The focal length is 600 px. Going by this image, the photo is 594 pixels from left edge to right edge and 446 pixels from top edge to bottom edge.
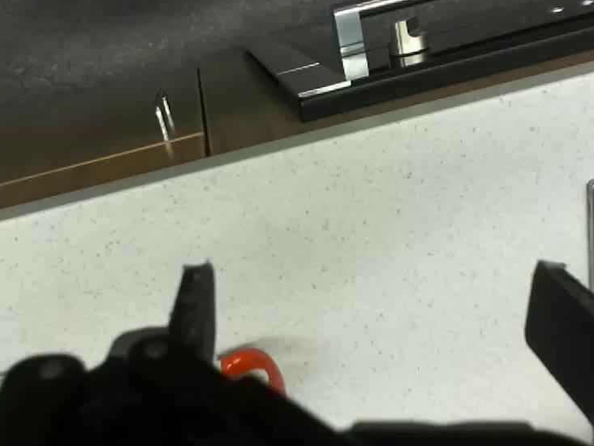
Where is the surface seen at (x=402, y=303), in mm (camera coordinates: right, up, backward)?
(70, -54, -405)

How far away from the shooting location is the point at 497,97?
0.364 m

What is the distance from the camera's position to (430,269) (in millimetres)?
399

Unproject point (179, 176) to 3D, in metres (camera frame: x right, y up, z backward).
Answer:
(-0.070, 0.028, -0.351)

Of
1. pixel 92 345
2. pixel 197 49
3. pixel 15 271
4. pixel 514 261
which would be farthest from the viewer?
pixel 197 49

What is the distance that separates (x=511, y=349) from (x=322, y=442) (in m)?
0.382

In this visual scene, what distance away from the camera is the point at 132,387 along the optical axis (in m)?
0.111

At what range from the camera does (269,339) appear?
1.305 feet

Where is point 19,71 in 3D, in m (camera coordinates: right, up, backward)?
(-0.496, 0.272, -1.031)

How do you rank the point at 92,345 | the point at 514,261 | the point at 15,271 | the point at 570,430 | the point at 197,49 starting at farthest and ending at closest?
the point at 197,49, the point at 570,430, the point at 514,261, the point at 92,345, the point at 15,271

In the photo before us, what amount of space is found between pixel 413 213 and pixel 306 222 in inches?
2.70

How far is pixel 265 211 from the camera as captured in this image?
36.6cm

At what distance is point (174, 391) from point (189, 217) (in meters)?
0.263

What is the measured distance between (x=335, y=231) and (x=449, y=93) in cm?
11.2

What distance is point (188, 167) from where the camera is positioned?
0.361 meters

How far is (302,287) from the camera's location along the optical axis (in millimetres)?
388

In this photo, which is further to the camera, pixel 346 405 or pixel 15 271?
pixel 346 405

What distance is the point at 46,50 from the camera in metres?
1.026

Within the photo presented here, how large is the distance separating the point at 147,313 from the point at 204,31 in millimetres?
795

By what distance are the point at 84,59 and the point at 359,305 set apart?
0.845 m

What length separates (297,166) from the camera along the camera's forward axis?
0.359 metres

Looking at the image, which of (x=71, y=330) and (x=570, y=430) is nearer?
(x=71, y=330)

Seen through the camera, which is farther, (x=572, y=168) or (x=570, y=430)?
(x=570, y=430)
